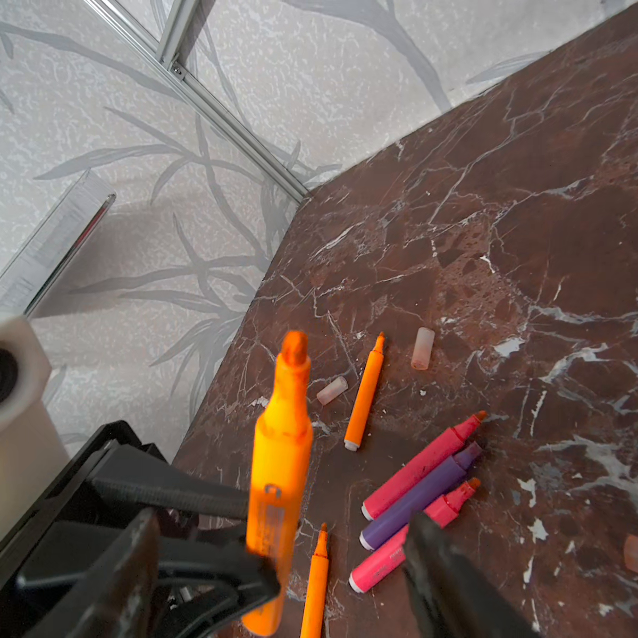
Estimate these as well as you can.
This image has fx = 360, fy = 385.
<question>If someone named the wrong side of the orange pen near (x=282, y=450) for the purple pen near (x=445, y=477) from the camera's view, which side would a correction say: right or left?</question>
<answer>Right</answer>
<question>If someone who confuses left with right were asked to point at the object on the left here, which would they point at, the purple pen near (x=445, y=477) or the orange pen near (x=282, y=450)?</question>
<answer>The purple pen</answer>
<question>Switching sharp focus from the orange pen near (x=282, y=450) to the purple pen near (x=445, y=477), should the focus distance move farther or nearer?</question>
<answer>Farther</answer>
